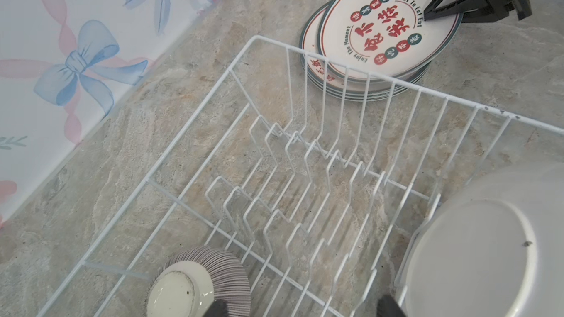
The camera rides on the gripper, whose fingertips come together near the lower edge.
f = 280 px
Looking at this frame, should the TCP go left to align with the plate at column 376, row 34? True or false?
false

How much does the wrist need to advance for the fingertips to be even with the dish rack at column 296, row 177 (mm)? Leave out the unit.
262

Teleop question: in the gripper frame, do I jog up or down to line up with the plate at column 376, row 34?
up

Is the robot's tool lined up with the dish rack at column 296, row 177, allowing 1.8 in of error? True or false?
false

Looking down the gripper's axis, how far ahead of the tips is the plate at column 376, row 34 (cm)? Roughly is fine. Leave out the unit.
39

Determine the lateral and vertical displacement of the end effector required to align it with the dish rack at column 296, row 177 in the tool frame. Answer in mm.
3 to the right, 108 down

